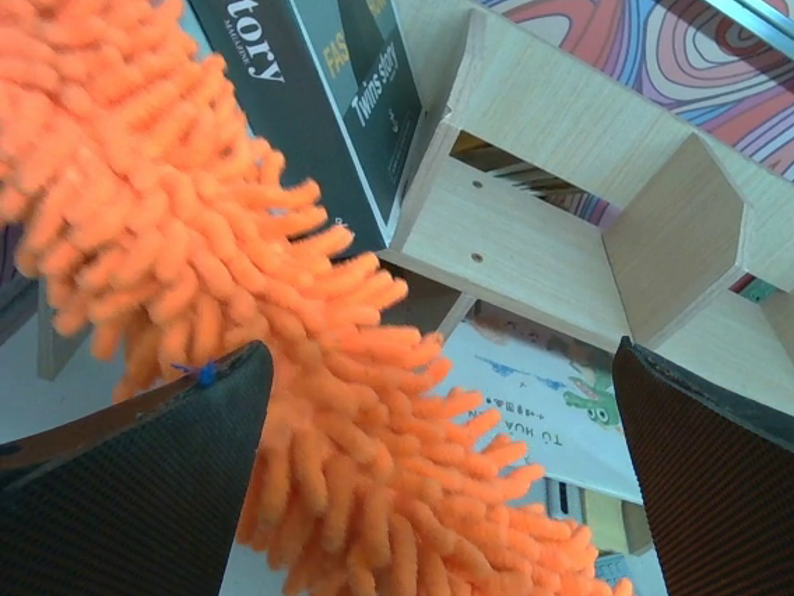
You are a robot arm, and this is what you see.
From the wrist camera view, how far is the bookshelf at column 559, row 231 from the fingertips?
I'd put it at 31.8 cm.
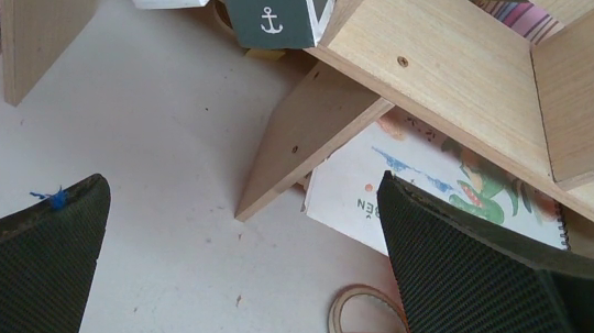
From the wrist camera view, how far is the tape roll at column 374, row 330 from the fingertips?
I'd put it at 38.3 cm.
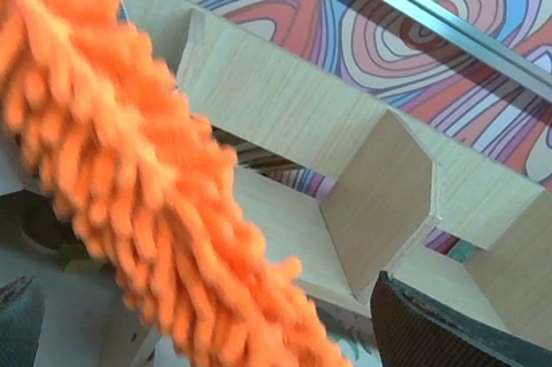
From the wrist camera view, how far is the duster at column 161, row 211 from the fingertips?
I'd put it at 4.5 cm.
